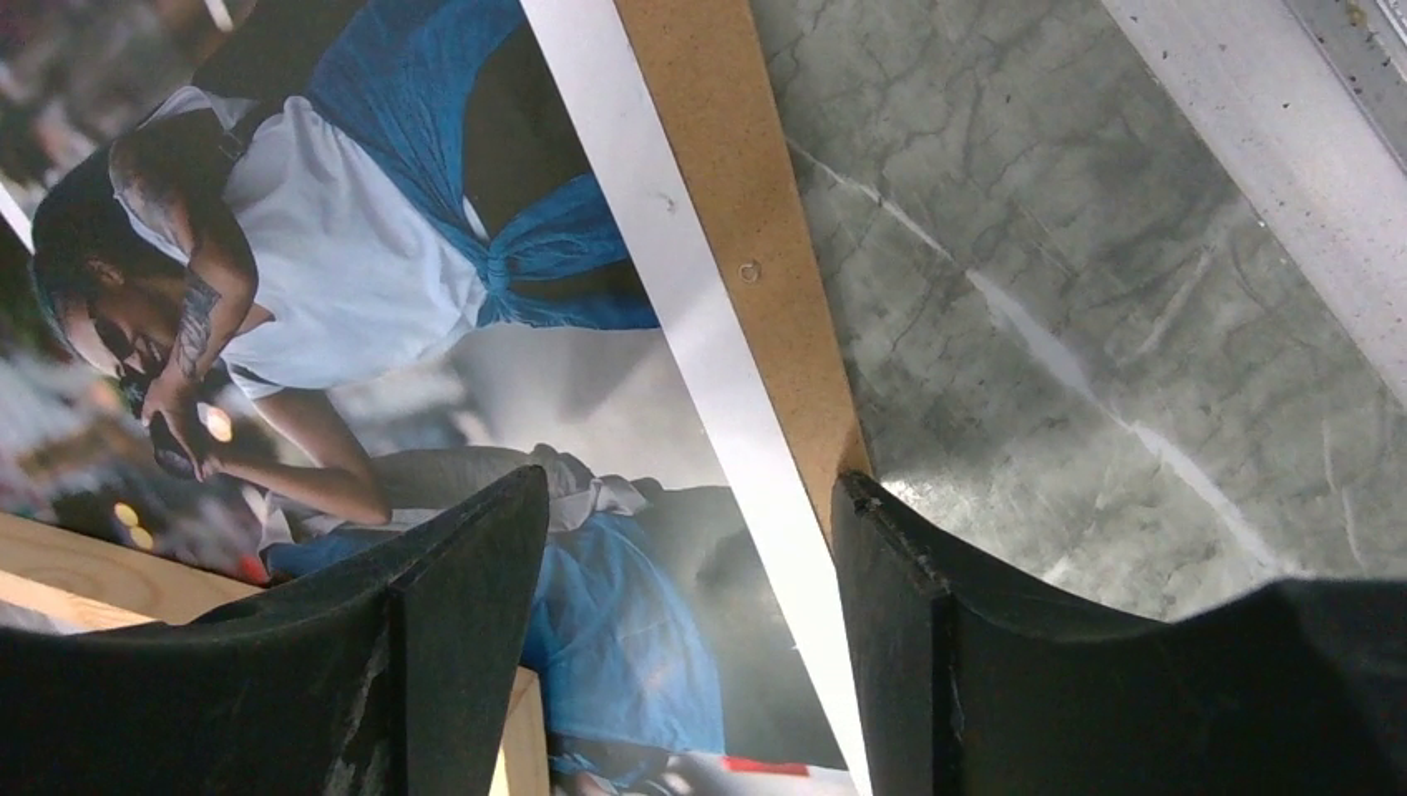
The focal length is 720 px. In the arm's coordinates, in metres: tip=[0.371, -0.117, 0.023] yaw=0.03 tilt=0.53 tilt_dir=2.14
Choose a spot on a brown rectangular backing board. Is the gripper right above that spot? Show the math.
Brown rectangular backing board: pixel (696, 45)
Going straight down, the gripper lands at: (705, 460)
Error right in the picture ≈ -0.001 m
Error up in the picture ≈ 0.082 m
Picture right, in the arm's axes = (cos(yaw), sin(yaw)) = (cos(0.03), sin(0.03)) = (1.000, 0.030)
Picture up, in the arm's axes = (-sin(yaw), cos(yaw)) = (-0.030, 1.000)
Move = error right * picture right + error up * picture up = -0.001 * (1.000, 0.030) + 0.082 * (-0.030, 1.000) = (-0.003, 0.082) m
Target = tip + move = (0.371, -0.117) + (-0.003, 0.082) = (0.368, -0.035) m
Length of the move = sqrt((-0.003)^2 + 0.082^2) = 0.082 m
Lined up (within 0.02 m)? 0.082 >= 0.02, so no
